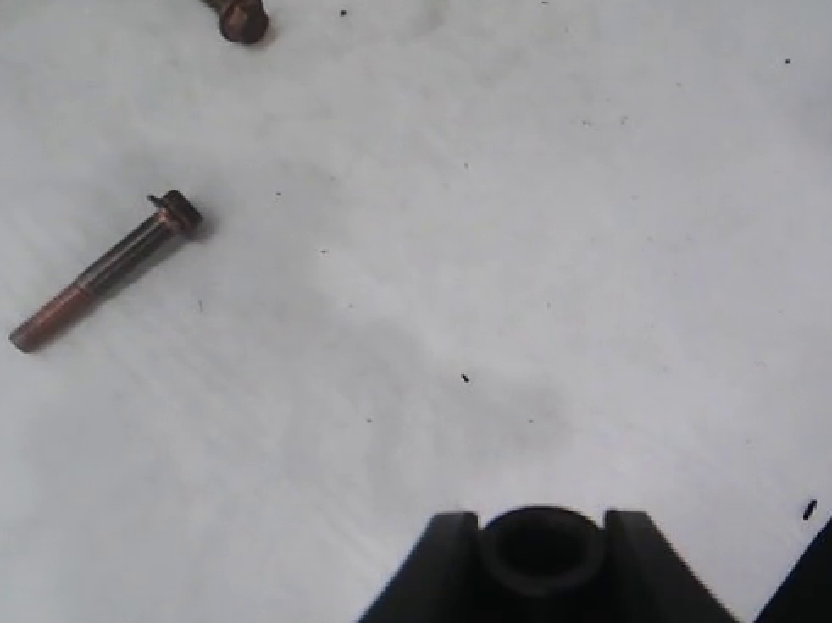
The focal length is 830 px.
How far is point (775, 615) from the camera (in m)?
0.30
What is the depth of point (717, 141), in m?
0.35
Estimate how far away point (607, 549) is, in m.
0.11
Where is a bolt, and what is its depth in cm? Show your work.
Pixel: (177, 215)
Endpoints: (10, 338), (187, 201)
Size in pixels = √((187 − 10)² + (338 − 201)²) = 224 px
True size ≈ 7.3 cm
Depth = focal length × true size / size in pixels = 830 × 7.3 / 224 = 27.0 cm
